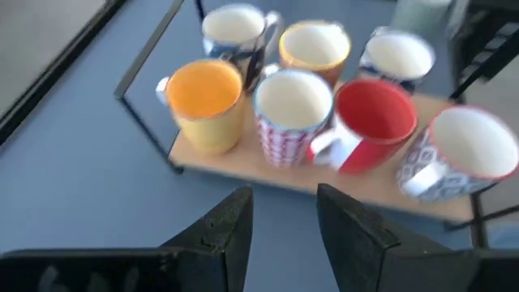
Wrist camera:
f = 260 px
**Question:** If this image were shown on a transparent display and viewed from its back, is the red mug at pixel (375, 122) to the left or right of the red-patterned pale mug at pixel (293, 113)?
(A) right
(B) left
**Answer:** (B)

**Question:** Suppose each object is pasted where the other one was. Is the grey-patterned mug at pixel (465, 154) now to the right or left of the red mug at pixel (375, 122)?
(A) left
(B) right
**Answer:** (A)

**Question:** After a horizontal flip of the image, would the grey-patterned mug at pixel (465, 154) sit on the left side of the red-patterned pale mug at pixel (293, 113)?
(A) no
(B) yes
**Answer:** (B)

